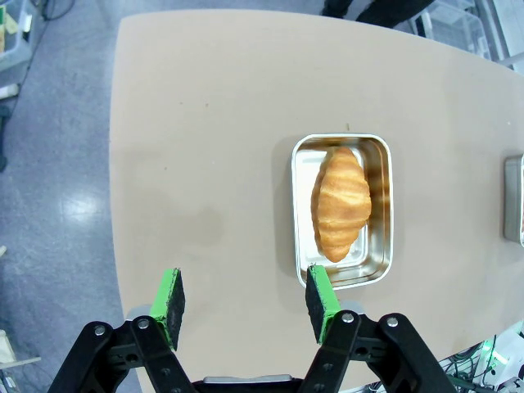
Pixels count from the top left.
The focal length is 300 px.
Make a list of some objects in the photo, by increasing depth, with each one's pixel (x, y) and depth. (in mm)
- croissant: [341, 205]; 346 mm
- silver metal tray: [368, 259]; 394 mm
- silver metal tray: [513, 229]; 415 mm
- clear plastic bin: [442, 22]; 1350 mm

